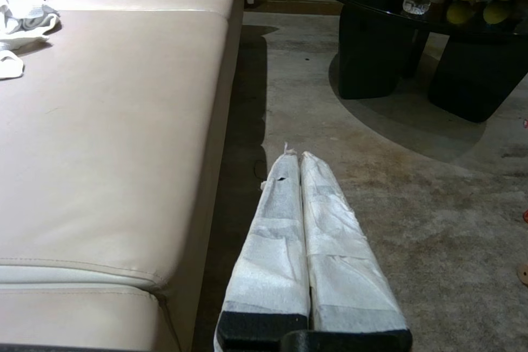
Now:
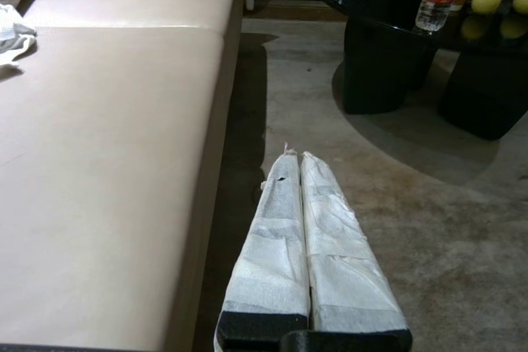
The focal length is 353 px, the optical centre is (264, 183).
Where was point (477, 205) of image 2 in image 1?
[462, 179]
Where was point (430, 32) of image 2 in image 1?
[416, 15]
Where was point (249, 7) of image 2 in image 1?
[250, 1]
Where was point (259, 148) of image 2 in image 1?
[259, 129]
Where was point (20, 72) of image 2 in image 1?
[49, 45]
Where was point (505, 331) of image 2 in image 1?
[483, 285]
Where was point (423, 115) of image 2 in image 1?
[414, 100]
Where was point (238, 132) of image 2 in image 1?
[240, 114]
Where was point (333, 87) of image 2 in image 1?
[329, 74]
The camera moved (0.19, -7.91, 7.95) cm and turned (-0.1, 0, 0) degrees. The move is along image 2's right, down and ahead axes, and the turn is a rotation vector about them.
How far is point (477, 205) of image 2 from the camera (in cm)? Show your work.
Same point in image 1: (462, 179)
Lens distortion: small
Without the rotation = (462, 179) rotated by (0.1, 0, 0) degrees = (462, 178)
Parallax in y = 178 - 205 = -27 px
Pixels from centre = 178 - 183 = -5 px
Depth = (focal length * move down - pixels from centre * move ahead) / parallax = (353 * (-7.91) - (-5) * 7.95) / (-27) = (-2792.23 - (-39.75)) / (-27) = -2752.48 / (-27) = 101.9 cm
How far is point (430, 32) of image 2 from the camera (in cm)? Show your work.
Same point in image 1: (416, 15)
Lens distortion: small
Without the rotation = (416, 15) rotated by (0.1, 0, 0) degrees = (416, 14)
Parallax in y = 14 - 32 = -18 px
Pixels from centre = 14 - 183 = -169 px
Depth = (focal length * move down - pixels from centre * move ahead) / parallax = (353 * (-7.91) - (-169) * 7.95) / (-18) = (-2792.23 - (-1343.55)) / (-18) = -1448.68 / (-18) = 80.5 cm
